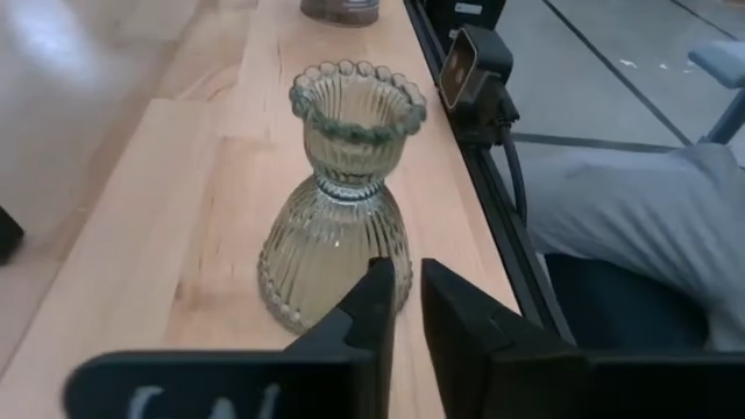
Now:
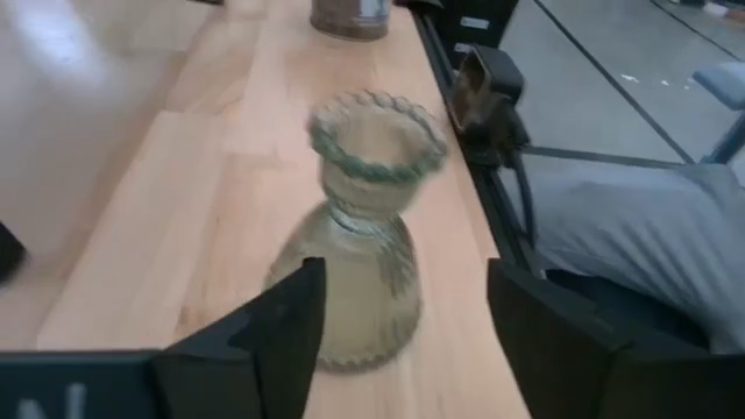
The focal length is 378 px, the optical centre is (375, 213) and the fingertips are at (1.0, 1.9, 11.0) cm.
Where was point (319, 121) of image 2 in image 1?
[300, 87]
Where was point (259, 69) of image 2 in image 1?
[250, 55]
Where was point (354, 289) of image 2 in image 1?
[342, 257]
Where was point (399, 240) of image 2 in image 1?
[386, 209]
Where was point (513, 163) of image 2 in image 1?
[503, 139]
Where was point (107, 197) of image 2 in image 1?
[102, 181]
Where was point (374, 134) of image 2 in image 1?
[355, 100]
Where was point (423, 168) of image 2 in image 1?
[402, 129]
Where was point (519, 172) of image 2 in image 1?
[509, 147]
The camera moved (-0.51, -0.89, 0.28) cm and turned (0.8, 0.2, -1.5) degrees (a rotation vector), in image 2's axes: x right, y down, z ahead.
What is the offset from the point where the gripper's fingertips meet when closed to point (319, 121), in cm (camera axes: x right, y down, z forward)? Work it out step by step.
In image 1: (300, 87)
Lens distortion: small
With the camera's turn undone = (300, 87) rotated by (-0.8, -0.2, 1.5) degrees = (302, 91)
Disparity in y = 91 - 121 = -30 px
Pixels from centre = 91 - 213 = -122 px
Depth = (focal length * move down - pixels from centre * move ahead) / disparity = (378 * (-0.89) - (-122) * 0.28) / (-30) = (-336.42 - (-34.16)) / (-30) = -302.26 / (-30) = 10.1 cm
Right of the camera = (x - centre x) * depth / focal length = (319 - 375) * 10.1 / 378 = -1.5 cm
Down from the camera = (y - centre y) * depth / focal length = (121 - 213) * 10.1 / 378 = -2.5 cm
Offset = (right, down, depth) - fingertips = (-1.5, -2.5, 10.1) - (1.0, 1.9, 11.0) = (-2.5, -4.4, -0.9) cm
Between the fingers? no
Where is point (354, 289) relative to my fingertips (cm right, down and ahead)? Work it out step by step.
In image 1: (342, 257)
Lens distortion: small
With the camera's turn undone = (342, 257) rotated by (-0.8, -0.2, 1.5) degrees = (339, 261)
Disparity in y = 261 - 289 = -28 px
Pixels from centre = 261 - 213 = 48 px
Depth = (focal length * move down - pixels from centre * move ahead) / disparity = (378 * (-0.89) - 48 * 0.28) / (-28) = (-336.42 - 13.44) / (-28) = -349.86 / (-28) = 12.5 cm
Right of the camera = (x - centre x) * depth / focal length = (354 - 375) * 12.5 / 378 = -0.7 cm
Down from the camera = (y - centre y) * depth / focal length = (289 - 213) * 12.5 / 378 = 2.5 cm
Offset = (right, down, depth) - fingertips = (-0.7, 2.5, 12.5) - (1.0, 1.9, 11.0) = (-1.7, 0.6, 1.5) cm
Between the fingers? maybe
